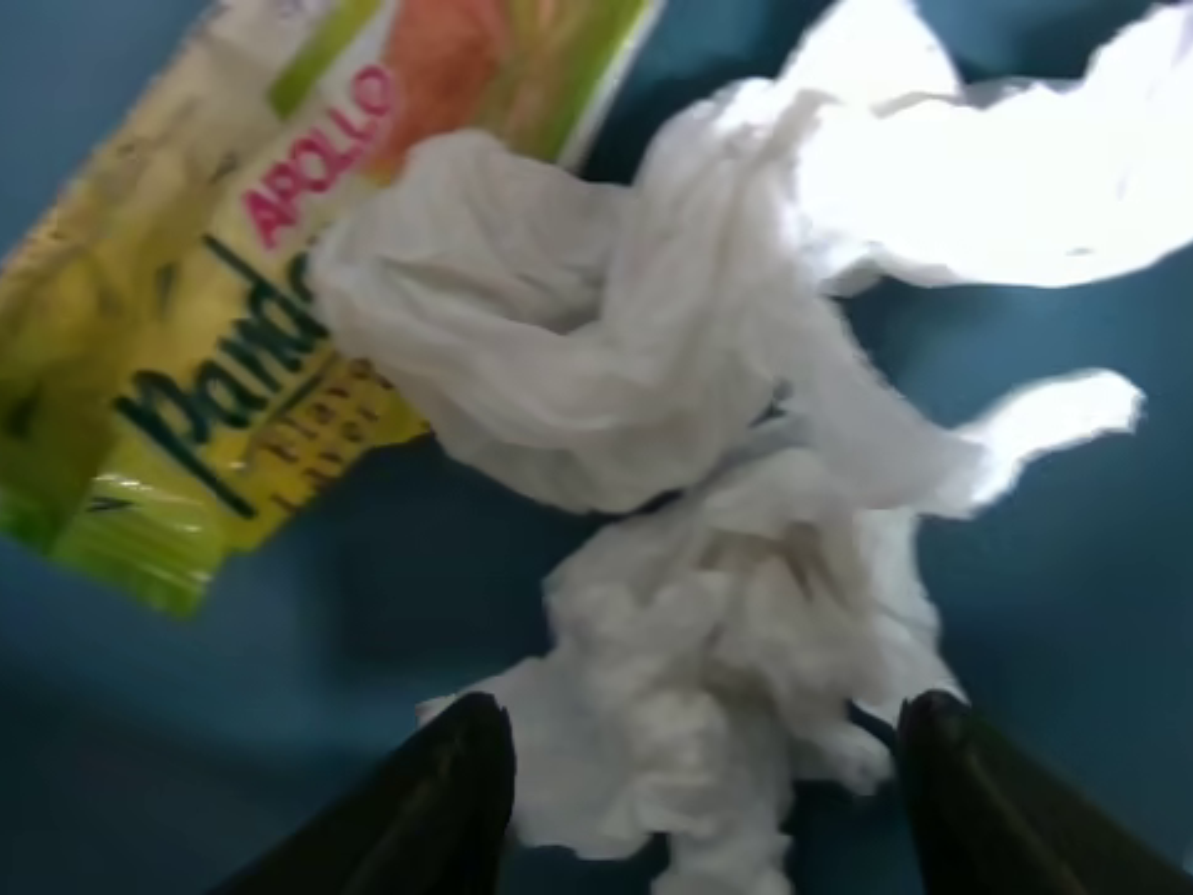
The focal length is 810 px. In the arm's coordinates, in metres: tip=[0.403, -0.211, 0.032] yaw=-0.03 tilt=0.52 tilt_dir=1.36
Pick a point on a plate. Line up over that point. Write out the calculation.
Plate: at (1191, 625)
Going straight down, the gripper lands at: (688, 724)
Offset right in the image ≈ 0.061 m
Offset up in the image ≈ 0.013 m
Image right, in the arm's axes = (cos(yaw), sin(yaw)) = (cos(-0.03), sin(-0.03)) = (1.000, -0.030)
Image up, in the arm's axes = (-sin(yaw), cos(yaw)) = (0.030, 1.000)
Move = offset right × image right + offset up × image up = 0.061 × (1.000, -0.030) + 0.013 × (0.030, 1.000) = (0.061, 0.011) m
Goal = tip + move = (0.403, -0.211) + (0.061, 0.011) = (0.464, -0.200) m
Length of the move = √(0.061² + 0.011²) = 0.062 m
Lined up before the move (within 0.02 m)? 0.062 ≥ 0.02, so no
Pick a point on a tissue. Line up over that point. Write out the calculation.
Tissue: at (719, 500)
Going straight down, the gripper lands at: (688, 724)
Offset right in the image ≈ 0.004 m
Offset up in the image ≈ 0.027 m
Image right, in the arm's axes = (cos(yaw), sin(yaw)) = (cos(-0.03), sin(-0.03)) = (1.000, -0.030)
Image up, in the arm's axes = (-sin(yaw), cos(yaw)) = (0.030, 1.000)
Move = offset right × image right + offset up × image up = 0.004 × (1.000, -0.030) + 0.027 × (0.030, 1.000) = (0.005, 0.027) m
Goal = tip + move = (0.403, -0.211) + (0.005, 0.027) = (0.408, -0.184) m
Length of the move = √(0.005² + 0.027²) = 0.027 m
Lined up before the move (within 0.02 m)? 0.027 ≥ 0.02, so no
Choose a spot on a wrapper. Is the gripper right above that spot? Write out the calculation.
Wrapper: at (224, 326)
Going straight down, the gripper lands at: (688, 724)
Offset right in the image ≈ -0.063 m
Offset up in the image ≈ 0.050 m
Image right, in the arm's axes = (cos(yaw), sin(yaw)) = (cos(-0.03), sin(-0.03)) = (1.000, -0.030)
Image up, in the arm's axes = (-sin(yaw), cos(yaw)) = (0.030, 1.000)
Move = offset right × image right + offset up × image up = -0.063 × (1.000, -0.030) + 0.050 × (0.030, 1.000) = (-0.061, 0.052) m
Goal = tip + move = (0.403, -0.211) + (-0.061, 0.052) = (0.342, -0.159) m
Length of the move = √((-0.061)² + 0.052²) = 0.080 m
Lined up (within 0.02 m)? 0.080 ≥ 0.02, so no
